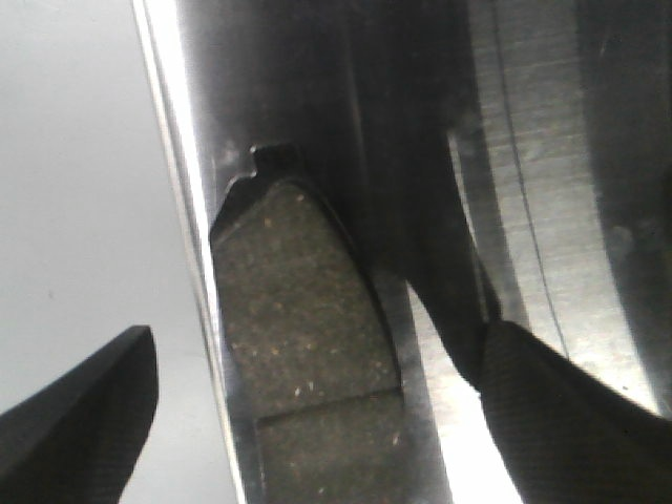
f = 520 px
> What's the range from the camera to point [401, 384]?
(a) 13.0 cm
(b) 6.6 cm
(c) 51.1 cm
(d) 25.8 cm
(a) 13.0 cm
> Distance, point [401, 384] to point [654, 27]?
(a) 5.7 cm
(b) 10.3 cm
(b) 10.3 cm
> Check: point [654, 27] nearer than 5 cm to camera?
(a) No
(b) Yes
(a) No
